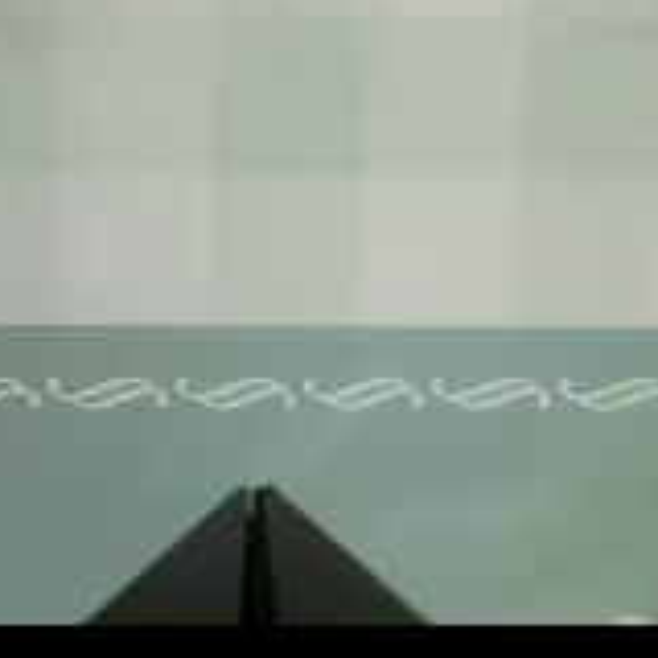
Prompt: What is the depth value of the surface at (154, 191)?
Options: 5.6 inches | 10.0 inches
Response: 10.0 inches

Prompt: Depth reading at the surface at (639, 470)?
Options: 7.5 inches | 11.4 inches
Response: 11.4 inches

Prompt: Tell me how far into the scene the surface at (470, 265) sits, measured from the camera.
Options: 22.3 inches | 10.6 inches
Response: 10.6 inches

